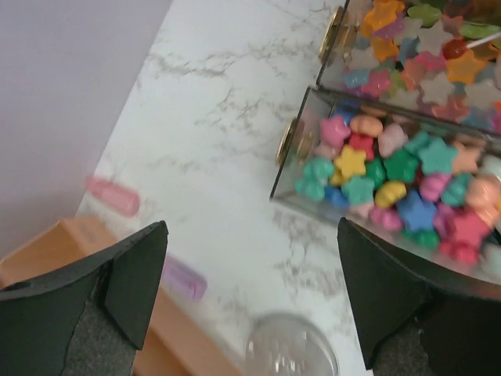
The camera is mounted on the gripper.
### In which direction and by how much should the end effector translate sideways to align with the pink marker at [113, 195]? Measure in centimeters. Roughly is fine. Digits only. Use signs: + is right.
-16

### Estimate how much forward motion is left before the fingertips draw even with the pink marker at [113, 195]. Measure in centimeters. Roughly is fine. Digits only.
14

